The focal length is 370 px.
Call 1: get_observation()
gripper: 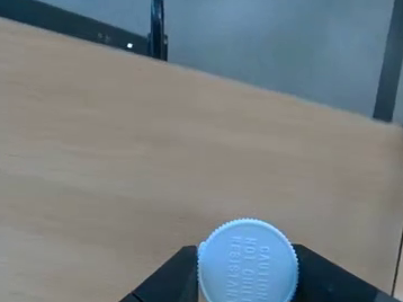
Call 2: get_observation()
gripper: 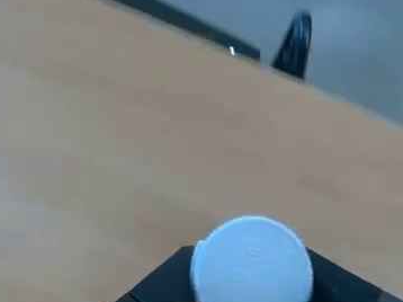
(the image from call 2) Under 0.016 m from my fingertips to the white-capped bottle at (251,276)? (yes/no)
no

